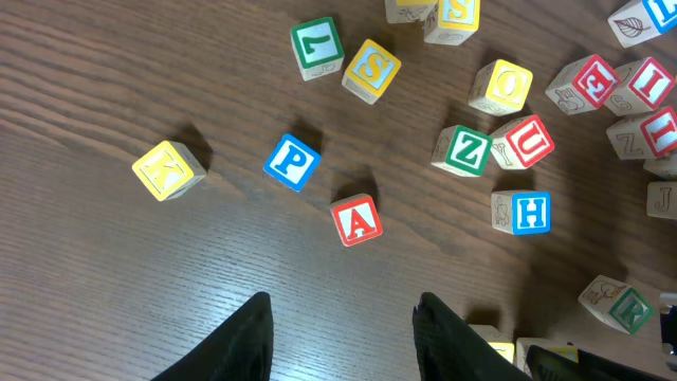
### depth of point (420, 94)
Options: 0.272 metres | 0.185 metres | 0.126 metres | 0.399 metres
0.272 metres

### From the camera, how far is point (509, 306)?
Options: 0.204 metres | 0.288 metres | 0.145 metres | 0.103 metres
0.288 metres

### How long would a straight line from point (217, 151) to point (420, 94) be?
Options: 0.164 metres | 0.299 metres
0.164 metres

### From the camera's point of view, which is nearer: point (474, 140) or point (658, 223)?
Options: point (474, 140) | point (658, 223)
point (474, 140)

